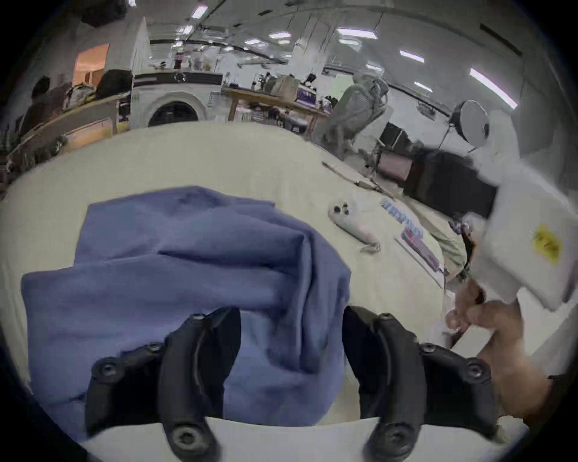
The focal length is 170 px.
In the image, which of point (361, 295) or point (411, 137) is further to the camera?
point (411, 137)

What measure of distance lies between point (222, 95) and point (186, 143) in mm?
780

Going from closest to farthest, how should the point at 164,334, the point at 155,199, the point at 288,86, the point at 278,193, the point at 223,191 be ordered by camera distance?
the point at 164,334 < the point at 155,199 < the point at 223,191 < the point at 278,193 < the point at 288,86

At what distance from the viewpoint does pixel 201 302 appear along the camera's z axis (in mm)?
151

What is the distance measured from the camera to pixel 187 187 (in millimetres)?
261

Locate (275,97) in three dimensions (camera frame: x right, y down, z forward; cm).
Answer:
(-10.5, -103.7, 105.8)

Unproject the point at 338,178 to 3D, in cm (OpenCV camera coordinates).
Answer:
(17.1, -18.3, 56.2)

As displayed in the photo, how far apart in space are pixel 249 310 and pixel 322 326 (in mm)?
79

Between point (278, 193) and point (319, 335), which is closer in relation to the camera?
point (319, 335)

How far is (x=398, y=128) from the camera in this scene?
4085mm

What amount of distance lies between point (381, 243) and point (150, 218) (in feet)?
1.48

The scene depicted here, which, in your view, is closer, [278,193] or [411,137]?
[278,193]

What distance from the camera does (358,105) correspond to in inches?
32.37

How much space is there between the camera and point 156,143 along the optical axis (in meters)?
0.39

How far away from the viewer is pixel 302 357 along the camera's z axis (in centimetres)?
14.3

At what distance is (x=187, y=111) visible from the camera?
801mm

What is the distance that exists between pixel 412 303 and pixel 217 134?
0.79 meters

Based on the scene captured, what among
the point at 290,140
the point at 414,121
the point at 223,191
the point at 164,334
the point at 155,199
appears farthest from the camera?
the point at 414,121

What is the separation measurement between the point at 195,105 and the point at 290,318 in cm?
124.5

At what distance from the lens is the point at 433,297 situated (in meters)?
0.29

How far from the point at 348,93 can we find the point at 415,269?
0.99m

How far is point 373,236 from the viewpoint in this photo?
33.1cm

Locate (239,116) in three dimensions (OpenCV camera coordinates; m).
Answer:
(-0.675, -1.568, 1.944)
